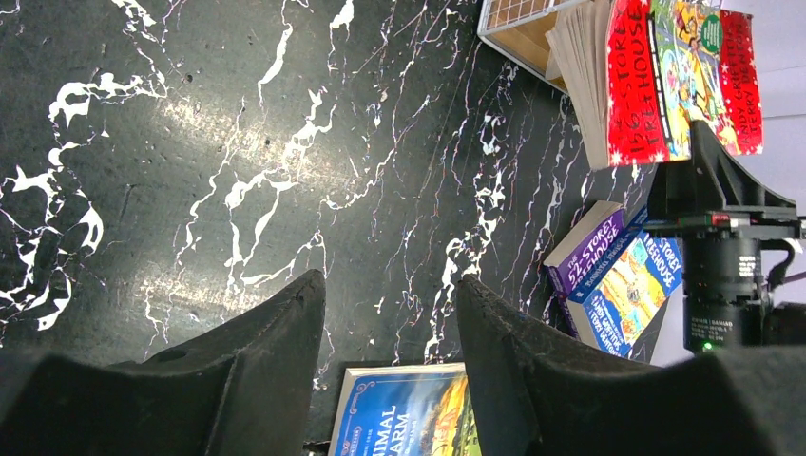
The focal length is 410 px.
Query: How deep is the cover seen at (681, 66) relative to the fingertips, in the gripper's pointing direction, in inches?
Result: 9.5
Query: Compute the lateral displacement of the cover seen at (681, 66) from the center of the fingertips. (Unit: inches)
Result: 9.5 to the right
